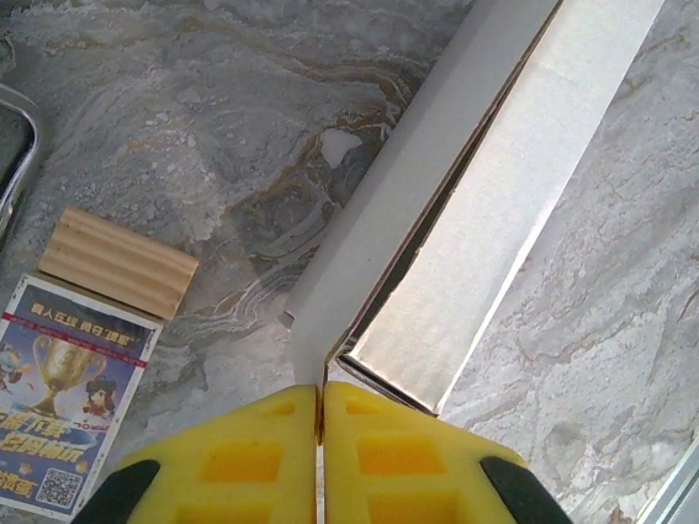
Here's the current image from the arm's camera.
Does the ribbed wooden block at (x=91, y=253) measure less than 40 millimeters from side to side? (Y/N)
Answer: Y
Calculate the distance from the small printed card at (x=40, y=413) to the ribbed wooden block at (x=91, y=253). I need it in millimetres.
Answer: 68
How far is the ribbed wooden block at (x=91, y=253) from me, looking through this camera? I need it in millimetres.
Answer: 203
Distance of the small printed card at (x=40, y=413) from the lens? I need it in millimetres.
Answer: 194
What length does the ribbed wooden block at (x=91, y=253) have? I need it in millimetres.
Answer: 59
